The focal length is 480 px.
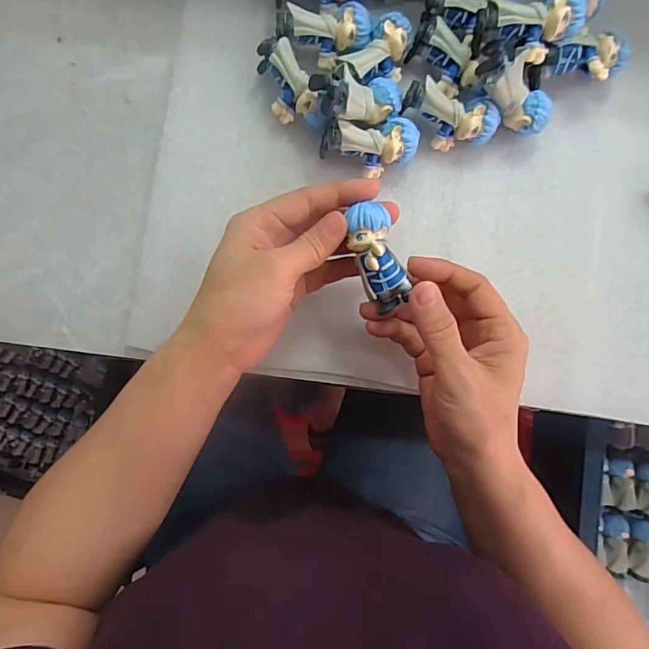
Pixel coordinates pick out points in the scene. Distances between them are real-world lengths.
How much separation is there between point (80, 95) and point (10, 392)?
857 millimetres

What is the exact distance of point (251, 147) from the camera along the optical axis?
32.9 cm

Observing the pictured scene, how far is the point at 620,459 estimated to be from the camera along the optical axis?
541 mm

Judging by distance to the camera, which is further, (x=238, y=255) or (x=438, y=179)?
(x=438, y=179)

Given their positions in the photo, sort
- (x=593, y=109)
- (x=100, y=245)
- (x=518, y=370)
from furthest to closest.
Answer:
(x=593, y=109) > (x=100, y=245) > (x=518, y=370)

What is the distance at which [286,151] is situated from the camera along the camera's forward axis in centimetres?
33.3

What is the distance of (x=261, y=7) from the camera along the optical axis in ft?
1.103

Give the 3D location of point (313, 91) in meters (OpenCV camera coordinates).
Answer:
(-0.009, -0.146, 0.305)

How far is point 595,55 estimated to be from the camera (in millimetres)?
327

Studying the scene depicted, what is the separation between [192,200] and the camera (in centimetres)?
31.7

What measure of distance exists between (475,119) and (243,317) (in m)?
0.204

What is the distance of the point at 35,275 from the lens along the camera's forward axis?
311mm

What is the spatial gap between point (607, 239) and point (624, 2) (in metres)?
0.172

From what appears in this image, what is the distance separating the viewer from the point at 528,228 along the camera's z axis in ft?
1.129

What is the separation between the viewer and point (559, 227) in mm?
346

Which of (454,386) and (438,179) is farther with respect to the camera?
(438,179)

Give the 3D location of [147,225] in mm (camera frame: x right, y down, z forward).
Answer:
(-121, -66, 314)

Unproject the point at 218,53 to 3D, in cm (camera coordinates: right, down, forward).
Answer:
(-7.6, -18.7, 33.0)

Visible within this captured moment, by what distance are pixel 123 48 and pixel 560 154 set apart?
31.5 centimetres

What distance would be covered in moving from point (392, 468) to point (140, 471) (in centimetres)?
33.6

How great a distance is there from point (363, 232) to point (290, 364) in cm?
10.4

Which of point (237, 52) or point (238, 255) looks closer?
point (238, 255)

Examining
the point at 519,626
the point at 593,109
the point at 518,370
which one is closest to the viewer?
the point at 519,626
